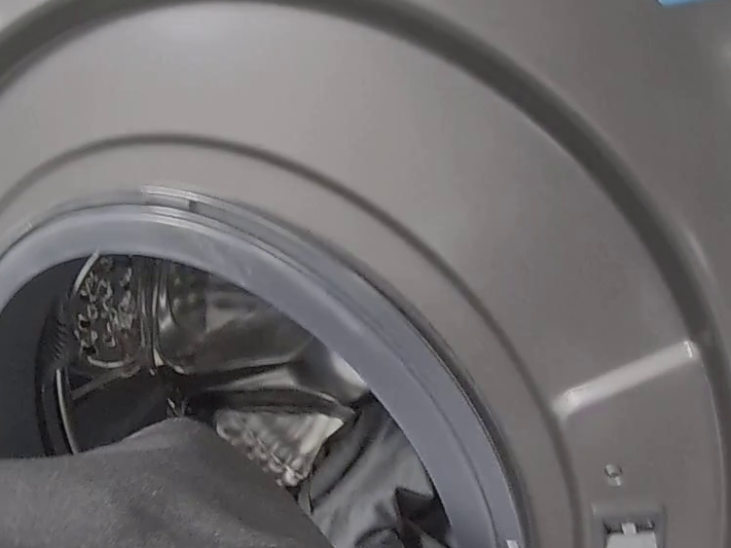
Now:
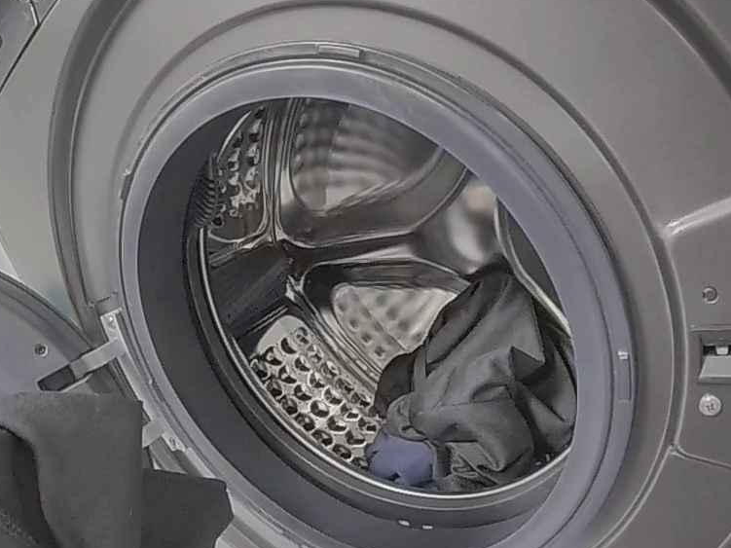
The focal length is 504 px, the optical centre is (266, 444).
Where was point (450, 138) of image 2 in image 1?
[297, 305]
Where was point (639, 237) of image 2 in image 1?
[527, 414]
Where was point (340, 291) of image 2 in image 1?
[223, 416]
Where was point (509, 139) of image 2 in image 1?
[369, 305]
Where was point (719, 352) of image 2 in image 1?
[626, 532]
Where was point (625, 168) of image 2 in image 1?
[510, 335]
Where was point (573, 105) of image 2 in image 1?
[446, 262]
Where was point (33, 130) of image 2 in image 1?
out of view
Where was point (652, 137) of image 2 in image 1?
[543, 298]
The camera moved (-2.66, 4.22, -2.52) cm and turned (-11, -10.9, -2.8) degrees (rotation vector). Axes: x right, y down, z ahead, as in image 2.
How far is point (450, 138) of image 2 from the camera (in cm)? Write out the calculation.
Match in image 1: (297, 305)
Lens distortion: too large to triangulate
Depth by eye: about 16.2 cm
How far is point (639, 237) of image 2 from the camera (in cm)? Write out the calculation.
Match in image 1: (527, 414)
Lens distortion: too large to triangulate
Depth by eye: about 14.2 cm
